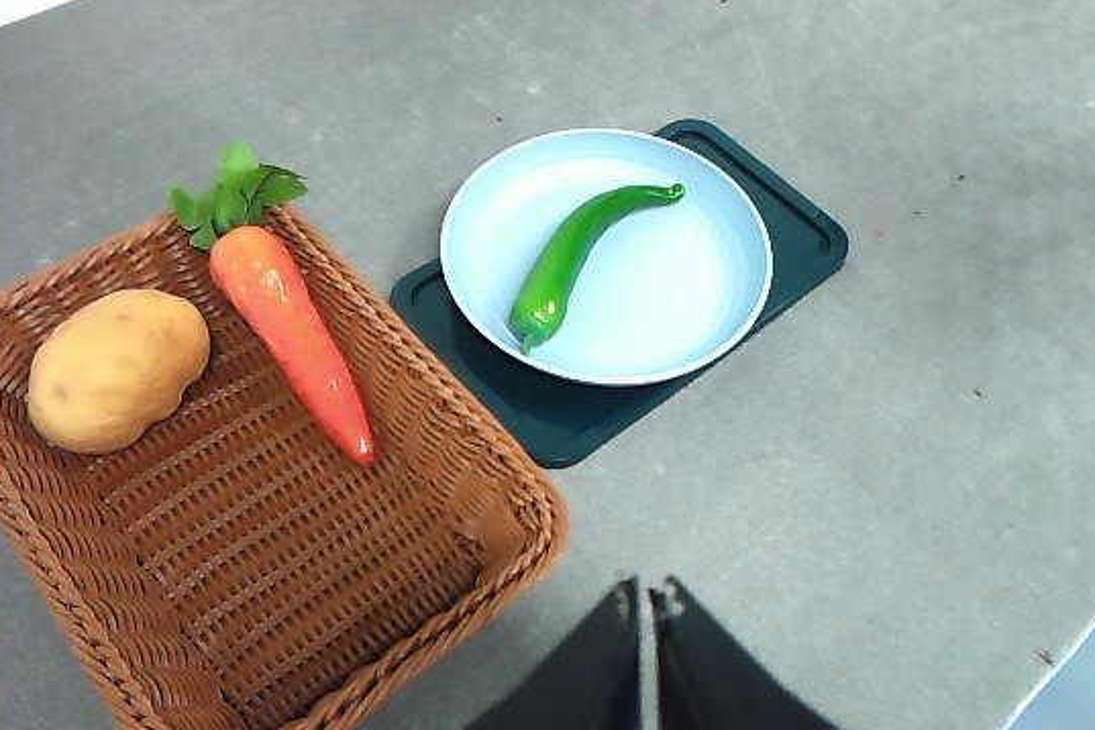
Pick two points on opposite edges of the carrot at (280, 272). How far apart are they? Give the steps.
Actual span ≈ 15.3 cm
Endpoints: (221, 168), (370, 428)
Apparent span = √((370 − 221)² + (428 − 168)²) = 300 px
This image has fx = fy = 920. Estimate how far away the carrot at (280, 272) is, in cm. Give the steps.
Depth = focal length × actual span ÷ apparent span = 920 × 15.3 ÷ 300 = 46.9 cm
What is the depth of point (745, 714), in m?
0.090
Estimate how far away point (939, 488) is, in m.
0.523
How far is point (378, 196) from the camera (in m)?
0.605
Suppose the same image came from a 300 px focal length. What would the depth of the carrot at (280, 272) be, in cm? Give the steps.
Depth = focal length × actual span ÷ apparent span = 300 × 15.3 ÷ 300 = 15.3 cm
